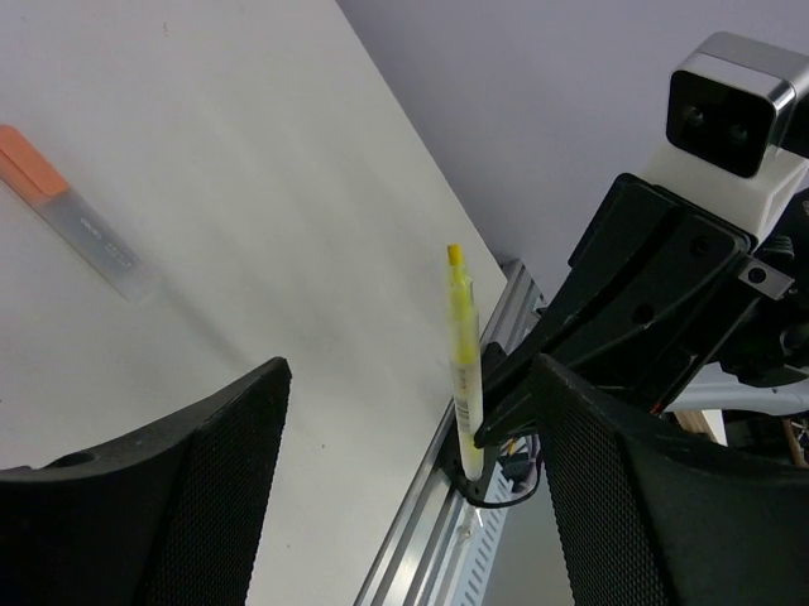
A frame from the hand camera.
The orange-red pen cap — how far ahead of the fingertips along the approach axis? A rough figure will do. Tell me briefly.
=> Something like 15 centimetres.
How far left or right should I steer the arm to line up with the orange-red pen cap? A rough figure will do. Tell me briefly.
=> For the orange-red pen cap: 21 centimetres to the left.
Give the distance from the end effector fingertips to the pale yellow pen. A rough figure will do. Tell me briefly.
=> Roughly 3 centimetres.
